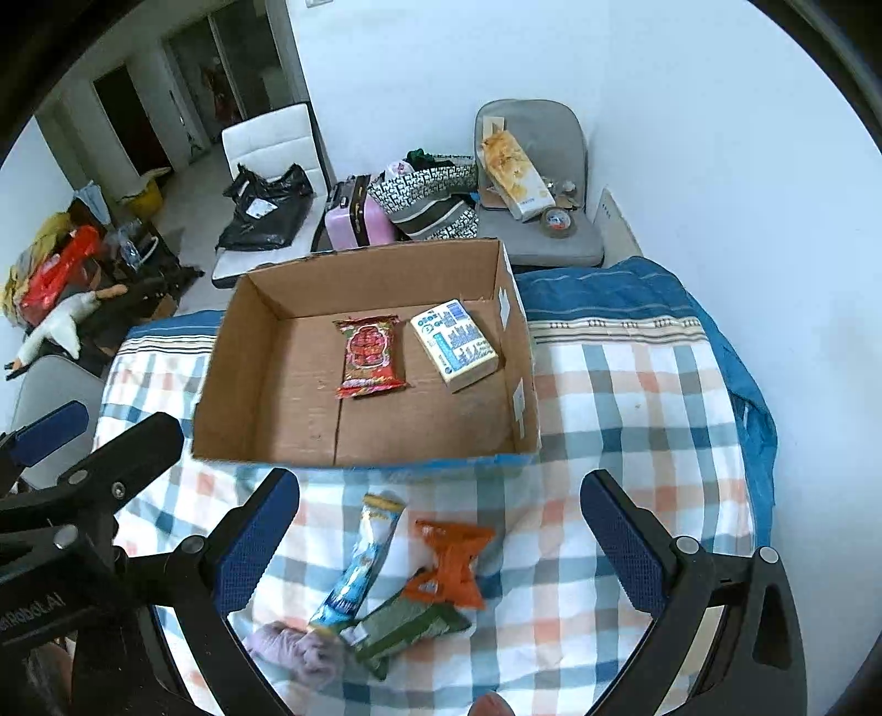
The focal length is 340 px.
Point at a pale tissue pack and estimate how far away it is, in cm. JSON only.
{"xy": [455, 345], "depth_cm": 36.7}
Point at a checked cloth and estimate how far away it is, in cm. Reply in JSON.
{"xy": [634, 413], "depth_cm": 35.2}
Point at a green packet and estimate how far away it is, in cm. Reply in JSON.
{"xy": [408, 625], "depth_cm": 25.7}
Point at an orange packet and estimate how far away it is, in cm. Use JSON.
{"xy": [452, 562], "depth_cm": 27.9}
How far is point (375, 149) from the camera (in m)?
1.021
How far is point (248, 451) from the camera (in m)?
0.363
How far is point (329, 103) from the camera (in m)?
0.836
